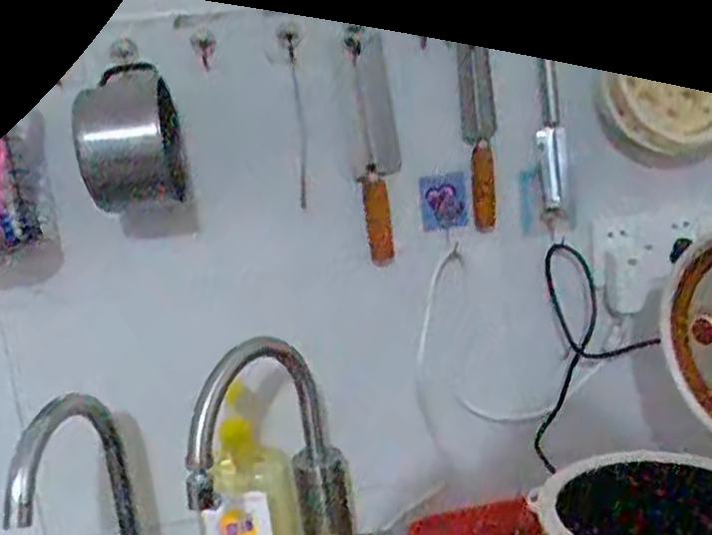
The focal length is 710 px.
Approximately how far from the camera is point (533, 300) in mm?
865

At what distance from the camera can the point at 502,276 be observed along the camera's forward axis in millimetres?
863

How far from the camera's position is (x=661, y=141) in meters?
0.731

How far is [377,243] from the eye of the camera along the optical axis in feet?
2.832

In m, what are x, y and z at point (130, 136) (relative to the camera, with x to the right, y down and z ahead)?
(-0.213, -0.123, 0.671)

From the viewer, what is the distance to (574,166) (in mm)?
806

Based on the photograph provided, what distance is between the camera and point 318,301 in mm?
934

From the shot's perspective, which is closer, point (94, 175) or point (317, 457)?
point (94, 175)

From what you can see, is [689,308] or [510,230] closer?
[689,308]

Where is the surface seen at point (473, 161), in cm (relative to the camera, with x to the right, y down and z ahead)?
(13.2, -12.0, 80.5)

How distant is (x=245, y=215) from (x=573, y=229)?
0.406 metres

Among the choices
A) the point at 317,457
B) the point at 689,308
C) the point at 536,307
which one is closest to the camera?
the point at 689,308

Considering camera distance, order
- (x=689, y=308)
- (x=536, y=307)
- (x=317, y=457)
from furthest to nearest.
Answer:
(x=536, y=307), (x=317, y=457), (x=689, y=308)

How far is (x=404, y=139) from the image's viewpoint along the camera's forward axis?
2.612 ft

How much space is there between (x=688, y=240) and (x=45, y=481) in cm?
82.8

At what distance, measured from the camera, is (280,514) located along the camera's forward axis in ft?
2.681

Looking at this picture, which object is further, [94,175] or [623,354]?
[623,354]

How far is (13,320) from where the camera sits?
821 mm

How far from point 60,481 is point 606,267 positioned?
2.295 feet

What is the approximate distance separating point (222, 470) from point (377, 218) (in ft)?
1.132

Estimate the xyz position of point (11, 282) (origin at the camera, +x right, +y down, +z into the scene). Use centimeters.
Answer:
(-38.9, 1.7, 80.5)

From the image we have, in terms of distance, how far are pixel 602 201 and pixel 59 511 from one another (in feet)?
2.392
